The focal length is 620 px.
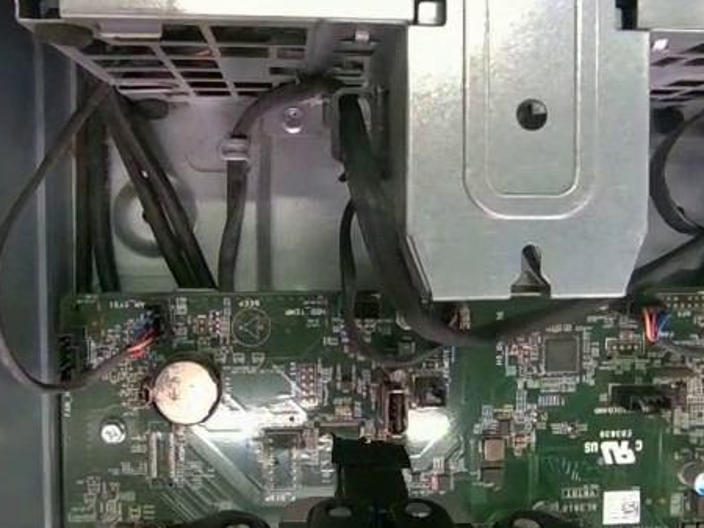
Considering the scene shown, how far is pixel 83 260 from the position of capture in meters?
0.206

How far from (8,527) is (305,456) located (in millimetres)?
88

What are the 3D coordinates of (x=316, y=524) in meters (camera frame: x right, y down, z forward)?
(-0.006, 0.042, 0.103)

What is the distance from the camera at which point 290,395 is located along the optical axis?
0.675 ft

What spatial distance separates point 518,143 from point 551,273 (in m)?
0.026

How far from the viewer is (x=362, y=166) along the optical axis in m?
0.131

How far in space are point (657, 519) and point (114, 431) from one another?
7.39 inches

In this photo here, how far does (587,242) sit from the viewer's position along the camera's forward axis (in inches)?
4.88

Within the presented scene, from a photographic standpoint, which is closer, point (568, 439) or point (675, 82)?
point (675, 82)

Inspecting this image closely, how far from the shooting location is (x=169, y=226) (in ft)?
0.677

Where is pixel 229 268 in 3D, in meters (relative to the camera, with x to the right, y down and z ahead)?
(-0.042, 0.001, 0.211)

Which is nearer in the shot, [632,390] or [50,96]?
[50,96]

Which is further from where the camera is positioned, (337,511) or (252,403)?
(252,403)

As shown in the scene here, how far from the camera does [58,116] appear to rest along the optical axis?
0.618 ft

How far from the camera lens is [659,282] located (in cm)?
22.1

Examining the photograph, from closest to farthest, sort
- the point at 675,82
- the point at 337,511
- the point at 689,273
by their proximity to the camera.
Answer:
1. the point at 337,511
2. the point at 675,82
3. the point at 689,273

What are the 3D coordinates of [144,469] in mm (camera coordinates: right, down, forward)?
(-68, 67, 203)

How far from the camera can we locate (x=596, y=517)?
221 mm

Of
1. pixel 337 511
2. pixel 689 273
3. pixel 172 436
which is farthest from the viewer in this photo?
pixel 689 273

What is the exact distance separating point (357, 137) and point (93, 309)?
11.3 centimetres

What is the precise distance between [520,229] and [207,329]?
4.55 inches

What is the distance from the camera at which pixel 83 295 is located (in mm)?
197

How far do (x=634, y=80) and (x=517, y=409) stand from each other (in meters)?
0.126
